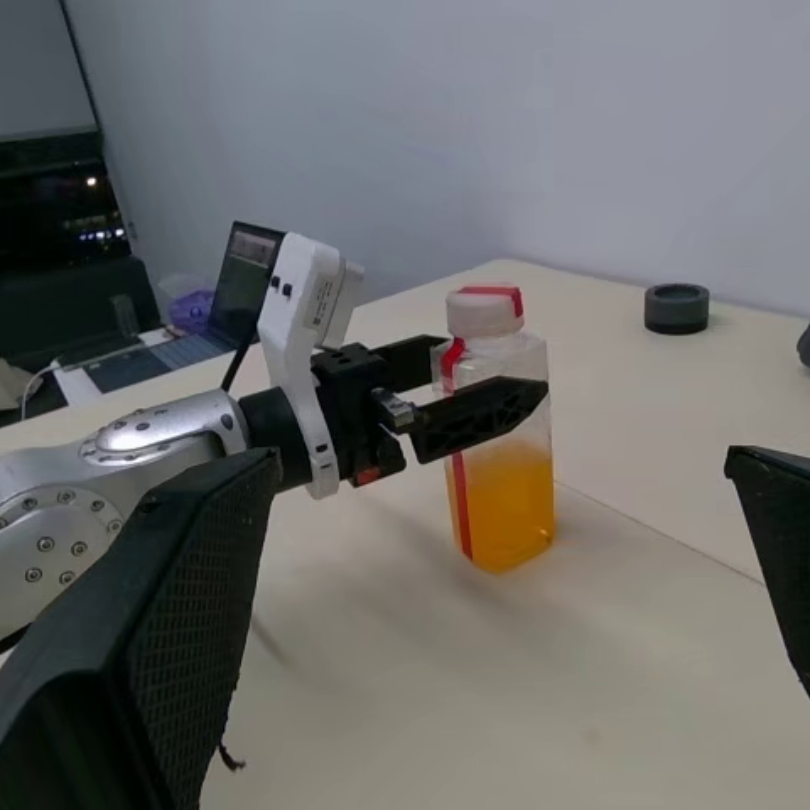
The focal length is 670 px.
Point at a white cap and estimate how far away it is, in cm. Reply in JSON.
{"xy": [488, 311], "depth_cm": 31.1}
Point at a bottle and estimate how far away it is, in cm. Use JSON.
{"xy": [500, 481], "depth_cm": 35.7}
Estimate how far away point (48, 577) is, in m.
0.24
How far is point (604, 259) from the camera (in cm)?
83.0
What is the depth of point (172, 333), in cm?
121.5
